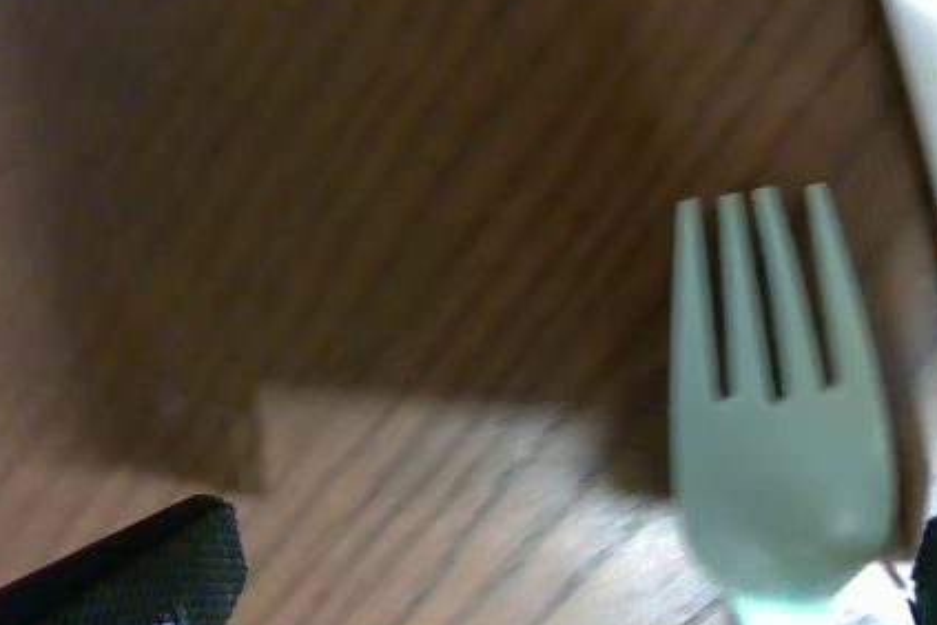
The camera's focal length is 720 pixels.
<question>The white fork seen at (783, 459) is how far from the camera in centimeters? Leave out the unit.</question>
<answer>8.5</answer>
<question>vertical offset, wrist-cam image, gripper line to the white fork seen at (783, 459)
Answer in centimeters.</question>
<answer>1.9 up</answer>
<question>Give the horizontal offset in the image from the fingertips to the white fork seen at (783, 459). Answer in centimeters.</question>
<answer>2.5 to the right</answer>
